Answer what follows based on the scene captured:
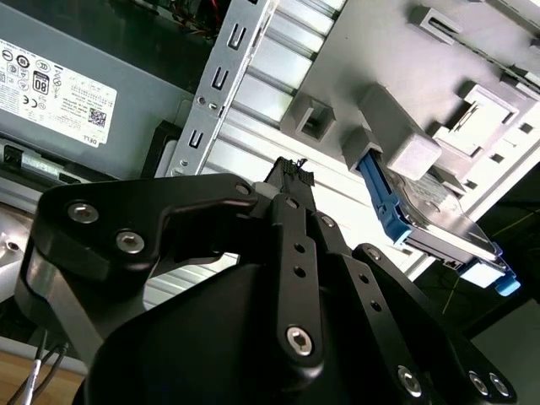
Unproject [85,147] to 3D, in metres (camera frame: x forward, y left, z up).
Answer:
(0.212, 0.117, 0.034)

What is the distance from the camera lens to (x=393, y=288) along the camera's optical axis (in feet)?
0.35

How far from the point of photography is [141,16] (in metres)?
0.28

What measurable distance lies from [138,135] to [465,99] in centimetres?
29.9

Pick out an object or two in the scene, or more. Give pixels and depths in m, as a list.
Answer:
- disk (442, 224): 0.254 m
- plate (371, 51): 0.313 m

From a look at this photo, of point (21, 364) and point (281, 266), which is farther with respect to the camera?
point (21, 364)

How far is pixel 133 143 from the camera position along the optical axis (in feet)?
0.69

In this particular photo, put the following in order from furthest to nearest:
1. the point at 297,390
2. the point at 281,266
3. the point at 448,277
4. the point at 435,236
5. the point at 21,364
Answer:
1. the point at 448,277
2. the point at 21,364
3. the point at 435,236
4. the point at 281,266
5. the point at 297,390

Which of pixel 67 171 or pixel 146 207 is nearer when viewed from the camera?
pixel 146 207

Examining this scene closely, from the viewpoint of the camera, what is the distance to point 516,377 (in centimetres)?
151.1

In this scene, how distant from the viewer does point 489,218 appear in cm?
134.1

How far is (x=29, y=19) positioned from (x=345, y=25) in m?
0.24

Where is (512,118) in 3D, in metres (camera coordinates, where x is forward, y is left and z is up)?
(0.328, -0.242, 0.082)

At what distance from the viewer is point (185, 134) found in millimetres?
190

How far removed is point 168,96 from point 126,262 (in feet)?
0.49

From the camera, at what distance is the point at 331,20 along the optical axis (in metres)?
0.30

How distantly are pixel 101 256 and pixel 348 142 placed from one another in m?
0.33

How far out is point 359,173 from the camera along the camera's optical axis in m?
0.34
